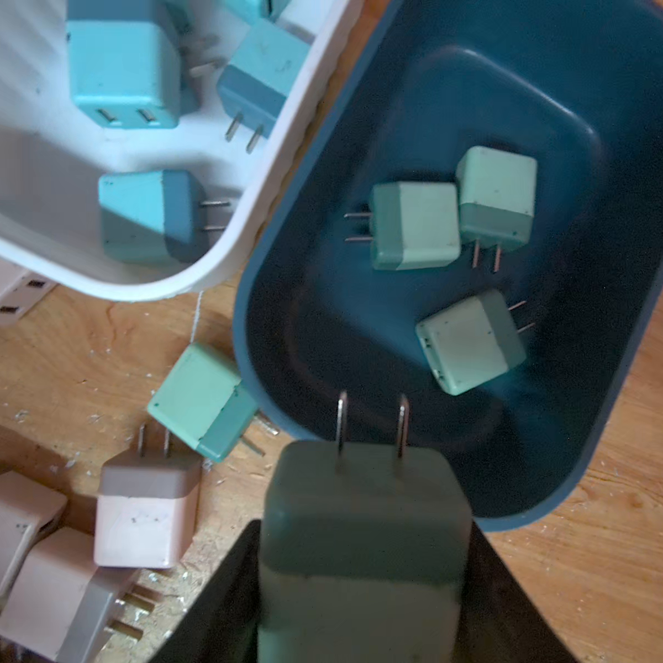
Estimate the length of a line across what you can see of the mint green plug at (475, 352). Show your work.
Real span: about 4.1 cm
Edge pixels: (454, 305), (488, 380)
Apparent span = sqrt((488 - 454)^2 + (380 - 305)^2) = 82 px
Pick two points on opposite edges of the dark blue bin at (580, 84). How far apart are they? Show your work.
Real span: about 16.3 cm
Edge pixels: (314, 140), (652, 307)
Apparent span = sqrt((652 - 314)^2 + (307 - 140)^2) = 377 px
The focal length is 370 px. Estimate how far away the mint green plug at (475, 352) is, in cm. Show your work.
Depth = focal length * real span / apparent span = 370 * 4.1 / 82 = 18.5 cm
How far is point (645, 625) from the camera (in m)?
0.23
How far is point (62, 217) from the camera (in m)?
0.21
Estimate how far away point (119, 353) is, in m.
0.21
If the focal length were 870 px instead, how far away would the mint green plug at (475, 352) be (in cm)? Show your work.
Depth = focal length * real span / apparent span = 870 * 4.1 / 82 = 43.5 cm
